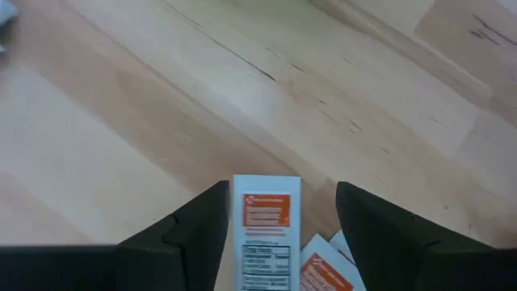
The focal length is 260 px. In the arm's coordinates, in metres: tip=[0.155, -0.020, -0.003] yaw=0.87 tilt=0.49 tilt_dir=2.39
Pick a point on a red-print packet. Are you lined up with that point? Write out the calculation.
Red-print packet: pixel (329, 272)
Where the gripper would land: (279, 188)
Offset right in the image ≈ 0.023 m
Offset up in the image ≈ -0.040 m
Image right, in the arm's axes = (cos(yaw), sin(yaw)) = (cos(0.87), sin(0.87)) = (0.645, 0.764)
Image up, in the arm's axes = (-sin(yaw), cos(yaw)) = (-0.764, 0.645)
Move = offset right × image right + offset up × image up = 0.023 × (0.645, 0.764) + (-0.040) × (-0.764, 0.645) = (0.045, -0.008) m
New position = tip + move = (0.155, -0.020) + (0.045, -0.008) = (0.200, -0.028) m
Length of the move = √(0.045² + (-0.008)²) = 0.046 m
Lined up (within 0.02 m)? 0.046 ≥ 0.02, so no
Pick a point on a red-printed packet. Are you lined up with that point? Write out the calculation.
Red-printed packet: pixel (266, 194)
Where the gripper would land: (279, 188)
Offset right in the image ≈ -0.006 m
Offset up in the image ≈ -0.004 m
Image right, in the arm's axes = (cos(yaw), sin(yaw)) = (cos(0.87), sin(0.87)) = (0.645, 0.764)
Image up, in the arm's axes = (-sin(yaw), cos(yaw)) = (-0.764, 0.645)
Move = offset right × image right + offset up × image up = -0.006 × (0.645, 0.764) + (-0.004) × (-0.764, 0.645) = (-0.001, -0.007) m
New position = tip + move = (0.155, -0.020) + (-0.001, -0.007) = (0.154, -0.027) m
Length of the move = √((-0.001)² + (-0.007)²) = 0.007 m
Lined up (within 0.02 m)? 0.007 < 0.02, so yes
